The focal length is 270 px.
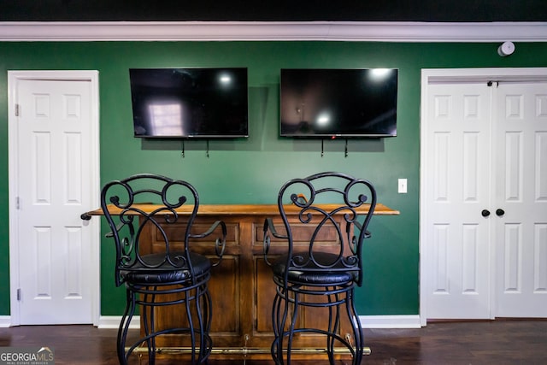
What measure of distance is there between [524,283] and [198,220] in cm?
296

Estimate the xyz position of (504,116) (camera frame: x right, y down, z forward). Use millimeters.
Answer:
(2086, -594, 2453)

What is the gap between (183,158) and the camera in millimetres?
2387

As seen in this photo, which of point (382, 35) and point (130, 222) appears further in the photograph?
point (382, 35)

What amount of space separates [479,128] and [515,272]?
136 cm

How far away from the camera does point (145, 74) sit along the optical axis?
7.20ft

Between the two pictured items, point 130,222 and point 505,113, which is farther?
point 505,113

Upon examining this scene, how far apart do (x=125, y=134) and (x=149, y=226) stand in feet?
3.26

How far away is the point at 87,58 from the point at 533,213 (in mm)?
4205

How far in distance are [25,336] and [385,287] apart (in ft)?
9.99

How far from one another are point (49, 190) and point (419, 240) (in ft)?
10.8

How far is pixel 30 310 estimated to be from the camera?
239cm

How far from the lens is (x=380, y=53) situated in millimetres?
2387

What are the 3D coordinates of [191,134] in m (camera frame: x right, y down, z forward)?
(-0.68, -0.40, 2.26)

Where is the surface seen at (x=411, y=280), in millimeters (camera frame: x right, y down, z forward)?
(1228, 874, 2418)

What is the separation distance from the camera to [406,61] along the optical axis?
2393mm

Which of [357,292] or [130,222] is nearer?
[130,222]

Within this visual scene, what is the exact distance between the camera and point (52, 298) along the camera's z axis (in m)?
2.40

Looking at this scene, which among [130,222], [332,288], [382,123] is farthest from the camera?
[382,123]

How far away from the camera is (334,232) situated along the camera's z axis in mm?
1895

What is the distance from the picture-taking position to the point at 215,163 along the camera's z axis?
7.86ft

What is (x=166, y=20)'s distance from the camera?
7.49 ft

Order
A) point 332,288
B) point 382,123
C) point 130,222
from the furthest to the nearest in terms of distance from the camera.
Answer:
1. point 382,123
2. point 332,288
3. point 130,222
